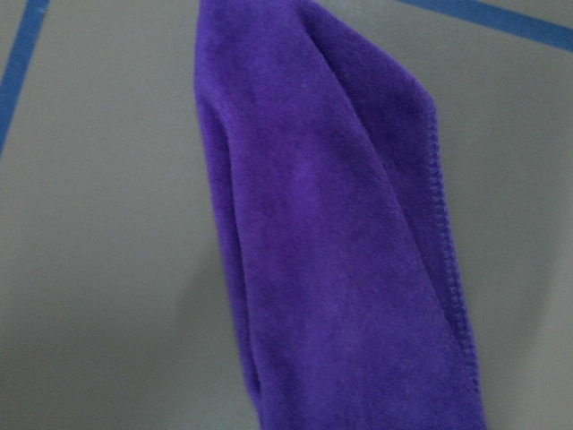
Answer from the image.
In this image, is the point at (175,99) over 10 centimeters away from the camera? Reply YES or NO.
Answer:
YES
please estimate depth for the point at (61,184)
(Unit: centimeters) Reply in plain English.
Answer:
The point at (61,184) has a depth from the camera of 18.7 centimeters.
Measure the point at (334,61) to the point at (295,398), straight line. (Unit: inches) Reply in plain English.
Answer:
Taking depth into account, the point at (334,61) and the point at (295,398) are 5.5 inches apart.
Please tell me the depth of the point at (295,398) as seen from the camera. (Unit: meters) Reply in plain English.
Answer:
The point at (295,398) is at a depth of 0.167 meters.
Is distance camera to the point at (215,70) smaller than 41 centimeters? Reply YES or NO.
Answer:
YES
